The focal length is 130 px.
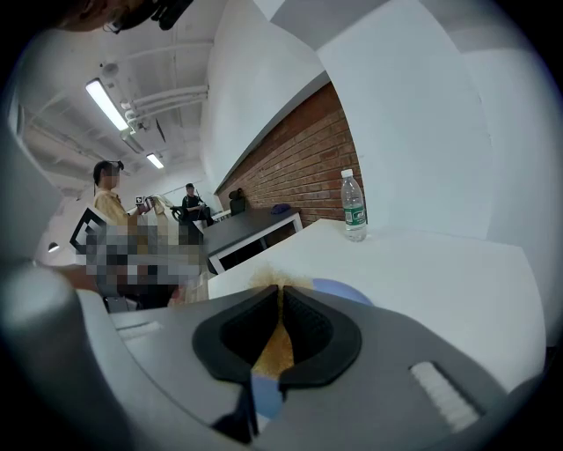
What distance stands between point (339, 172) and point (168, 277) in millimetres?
789

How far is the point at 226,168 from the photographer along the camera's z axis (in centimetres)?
191.1

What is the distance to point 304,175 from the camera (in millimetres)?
899

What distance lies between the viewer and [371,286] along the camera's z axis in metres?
0.229

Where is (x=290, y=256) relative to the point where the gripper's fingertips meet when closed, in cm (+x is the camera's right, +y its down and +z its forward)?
(3.7, 7.3, 34.2)

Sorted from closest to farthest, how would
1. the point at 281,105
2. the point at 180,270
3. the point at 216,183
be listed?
the point at 180,270 < the point at 281,105 < the point at 216,183

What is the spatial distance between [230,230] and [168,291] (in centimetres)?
100.8

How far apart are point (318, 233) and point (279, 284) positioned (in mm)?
448

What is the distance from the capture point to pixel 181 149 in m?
3.291

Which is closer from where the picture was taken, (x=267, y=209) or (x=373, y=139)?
(x=373, y=139)

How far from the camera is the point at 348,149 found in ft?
1.875

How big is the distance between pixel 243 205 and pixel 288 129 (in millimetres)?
1519

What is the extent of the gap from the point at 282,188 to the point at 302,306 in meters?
1.163

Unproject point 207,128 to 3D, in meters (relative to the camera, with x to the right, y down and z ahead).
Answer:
(-1.452, -1.790, 2.065)

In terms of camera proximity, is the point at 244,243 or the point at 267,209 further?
the point at 267,209

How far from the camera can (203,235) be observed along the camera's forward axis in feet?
4.166

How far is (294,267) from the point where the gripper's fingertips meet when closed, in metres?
0.296

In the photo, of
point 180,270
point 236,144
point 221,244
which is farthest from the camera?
point 236,144

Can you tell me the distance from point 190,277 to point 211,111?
2.414 metres

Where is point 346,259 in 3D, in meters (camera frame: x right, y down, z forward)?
(0.178, 0.108, 0.338)

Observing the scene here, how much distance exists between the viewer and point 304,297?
0.087 meters

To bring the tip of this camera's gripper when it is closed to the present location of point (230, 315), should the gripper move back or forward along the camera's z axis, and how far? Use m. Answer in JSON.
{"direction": "back", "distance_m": 0.052}

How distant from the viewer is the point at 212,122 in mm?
1685

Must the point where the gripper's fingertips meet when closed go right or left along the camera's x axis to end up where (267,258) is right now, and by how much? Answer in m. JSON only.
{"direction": "left", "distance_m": 0.046}

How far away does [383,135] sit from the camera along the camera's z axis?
11.59 inches

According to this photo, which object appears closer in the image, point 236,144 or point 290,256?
point 290,256

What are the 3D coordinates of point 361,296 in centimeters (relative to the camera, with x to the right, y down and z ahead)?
(13.6, 12.9, 18.7)
